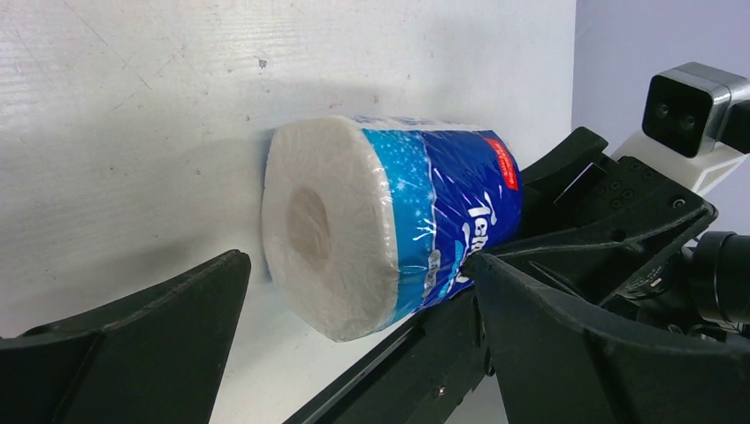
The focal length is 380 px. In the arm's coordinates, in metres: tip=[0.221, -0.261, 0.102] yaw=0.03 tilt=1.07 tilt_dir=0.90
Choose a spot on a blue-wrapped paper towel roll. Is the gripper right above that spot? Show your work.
Blue-wrapped paper towel roll: pixel (392, 196)
Where the gripper would land: (359, 260)
Gap right in the picture ≈ 0.010 m
Gap up in the picture ≈ 0.025 m
Picture right, in the arm's axes = (cos(yaw), sin(yaw)) = (cos(0.03), sin(0.03)) = (1.000, 0.030)
Picture up, in the arm's axes = (-sin(yaw), cos(yaw)) = (-0.030, 1.000)
Move = gap right × picture right + gap up × picture up = 0.010 × (1.000, 0.030) + 0.025 × (-0.030, 1.000) = (0.009, 0.025) m
Goal = tip + move = (0.221, -0.261) + (0.009, 0.025) = (0.230, -0.236) m
Length of the move = √(0.009² + 0.025²) = 0.027 m
Lined up (within 0.02 m)? 0.027 ≥ 0.02, so no
